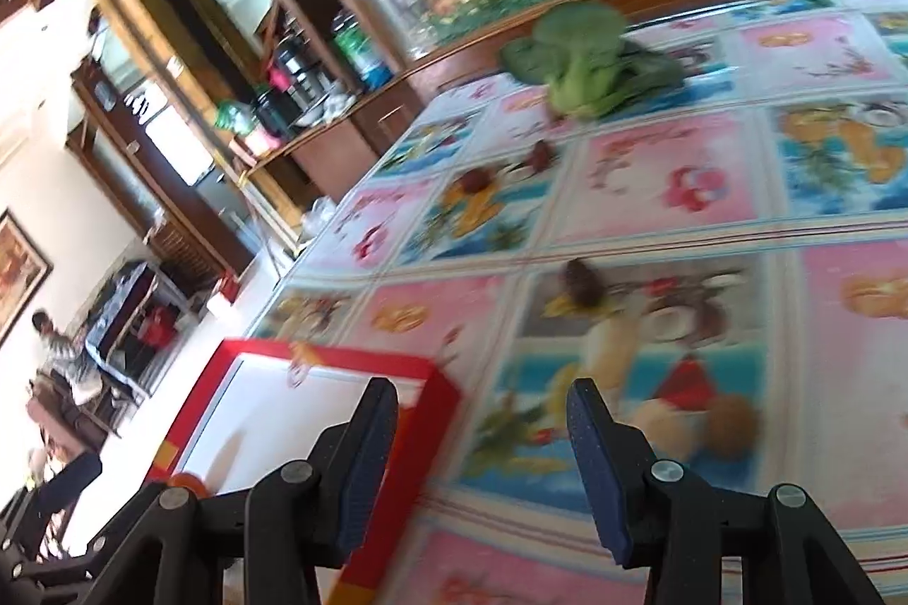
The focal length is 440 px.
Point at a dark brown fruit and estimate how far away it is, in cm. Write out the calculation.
Position in the image: (582, 279)
Edges: (564, 267), (600, 303)
Span in the image = √((600 − 564)² + (303 − 267)²) = 51 px
True span ≈ 2.5 cm
Depth = focal length × true span ÷ span in the image = 440 × 2.5 ÷ 51 = 21.6 cm
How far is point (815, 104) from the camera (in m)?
0.219
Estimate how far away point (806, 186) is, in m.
0.184
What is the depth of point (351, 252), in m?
0.408
